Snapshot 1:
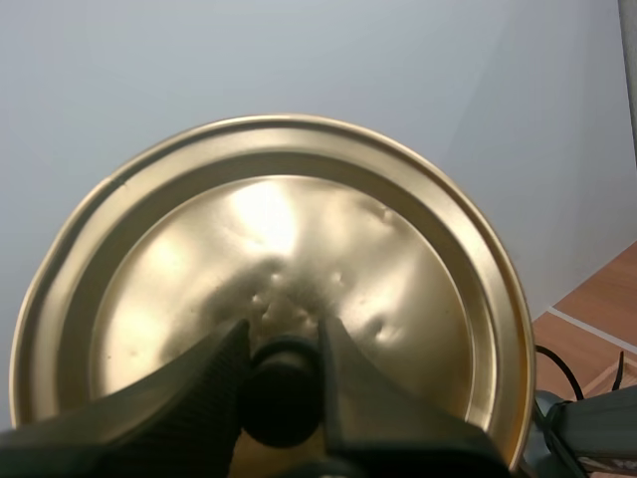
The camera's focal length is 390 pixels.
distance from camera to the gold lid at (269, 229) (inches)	5.7
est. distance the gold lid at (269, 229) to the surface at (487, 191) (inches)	19.6
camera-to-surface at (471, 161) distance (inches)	21.3
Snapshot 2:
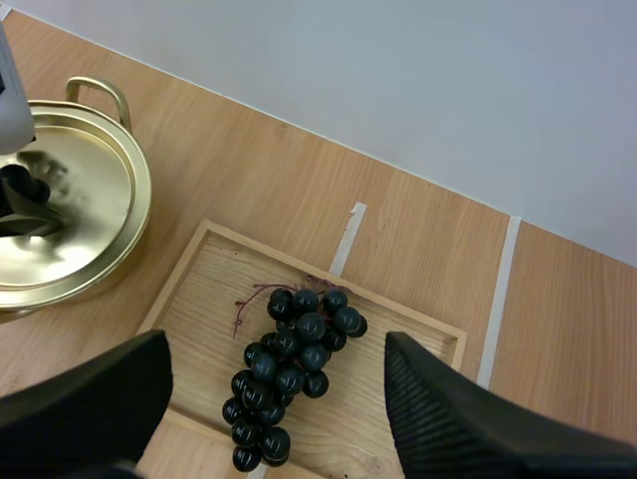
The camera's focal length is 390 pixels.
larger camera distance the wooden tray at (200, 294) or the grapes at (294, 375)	wooden tray
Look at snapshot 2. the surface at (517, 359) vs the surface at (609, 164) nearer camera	surface at (609, 164)
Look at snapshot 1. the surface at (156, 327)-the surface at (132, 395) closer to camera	surface at (132, 395)
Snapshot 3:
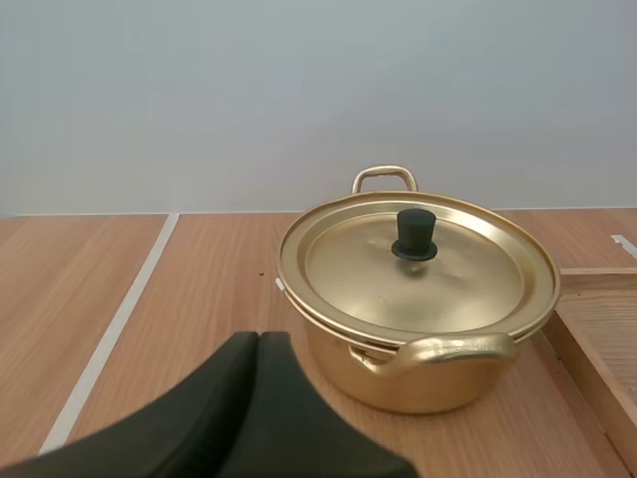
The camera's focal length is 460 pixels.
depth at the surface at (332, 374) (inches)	10.8
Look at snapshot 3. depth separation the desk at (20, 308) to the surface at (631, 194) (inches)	5.3
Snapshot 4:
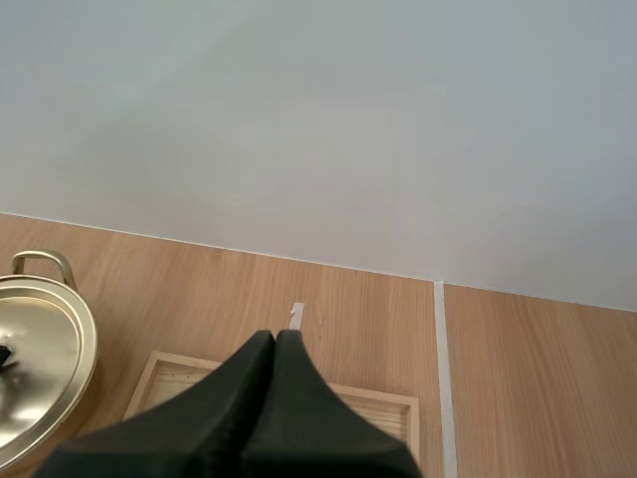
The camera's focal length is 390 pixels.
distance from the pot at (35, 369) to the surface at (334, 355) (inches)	10.4
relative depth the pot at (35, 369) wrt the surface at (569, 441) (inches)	-2.5
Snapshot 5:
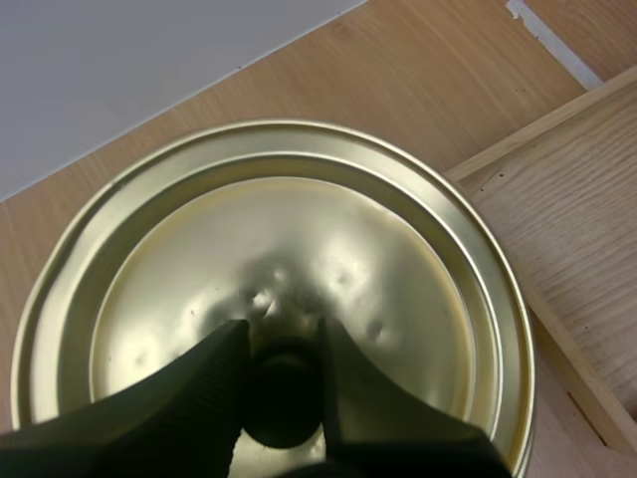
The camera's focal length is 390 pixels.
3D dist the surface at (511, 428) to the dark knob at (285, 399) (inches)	3.1
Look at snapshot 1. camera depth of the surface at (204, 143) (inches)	5.6
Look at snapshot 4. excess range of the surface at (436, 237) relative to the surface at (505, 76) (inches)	5.6
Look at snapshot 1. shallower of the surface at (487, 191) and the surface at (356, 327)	surface at (356, 327)
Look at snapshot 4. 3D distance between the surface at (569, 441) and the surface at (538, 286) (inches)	6.5
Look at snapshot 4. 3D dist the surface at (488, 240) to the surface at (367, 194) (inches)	5.5
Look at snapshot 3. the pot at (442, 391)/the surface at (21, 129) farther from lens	surface at (21, 129)
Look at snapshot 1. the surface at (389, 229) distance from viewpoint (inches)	5.7
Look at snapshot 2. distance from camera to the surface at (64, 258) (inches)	10.9
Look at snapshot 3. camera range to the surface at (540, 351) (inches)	12.4
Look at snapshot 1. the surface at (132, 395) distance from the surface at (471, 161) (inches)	21.3
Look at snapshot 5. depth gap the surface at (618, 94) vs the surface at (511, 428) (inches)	3.7
